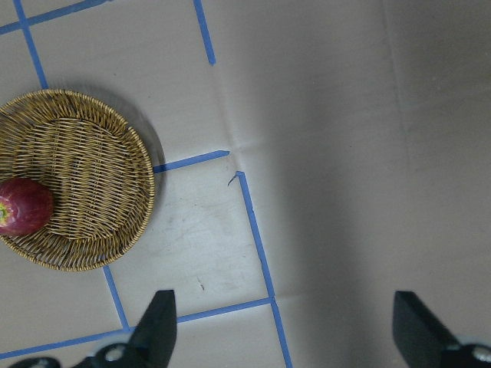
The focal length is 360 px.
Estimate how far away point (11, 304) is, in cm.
55.2
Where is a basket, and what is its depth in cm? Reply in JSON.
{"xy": [65, 141], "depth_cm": 48.7}
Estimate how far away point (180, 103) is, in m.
0.488
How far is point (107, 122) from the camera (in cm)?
47.1
